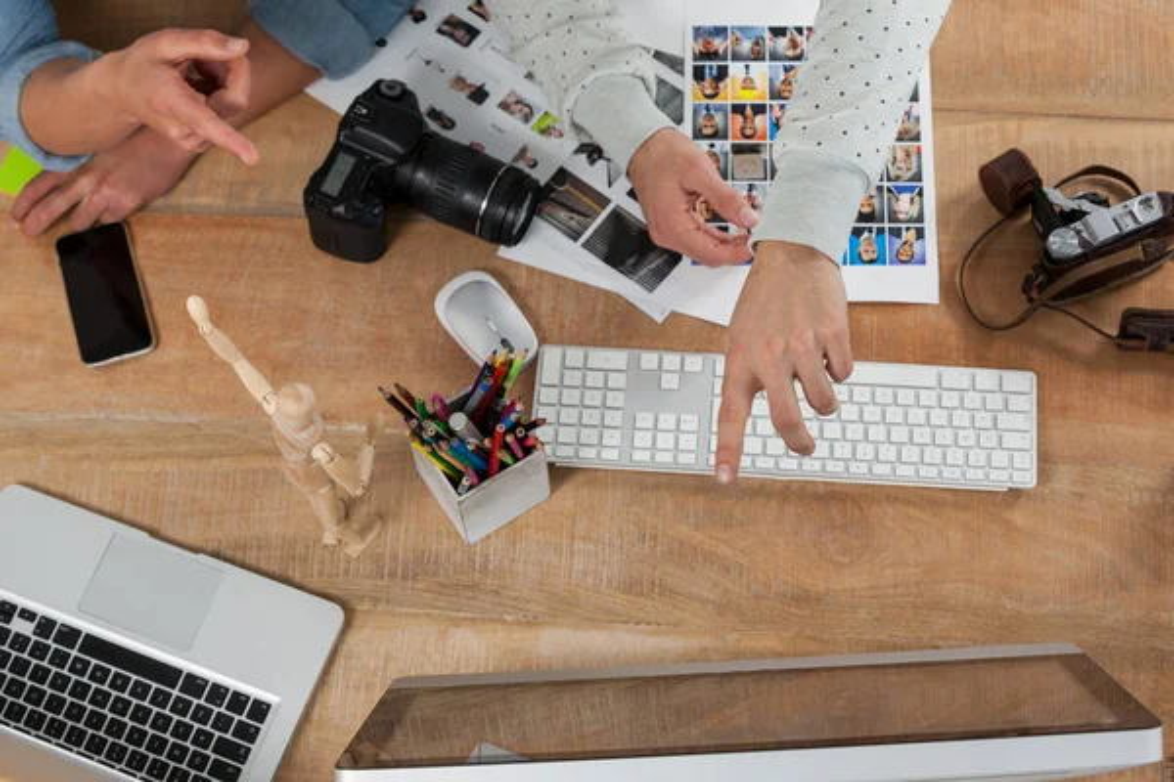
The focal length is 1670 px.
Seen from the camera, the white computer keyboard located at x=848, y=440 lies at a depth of 5 feet.
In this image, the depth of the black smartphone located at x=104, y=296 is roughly 5 feet.
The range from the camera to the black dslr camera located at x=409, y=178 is 5 feet.
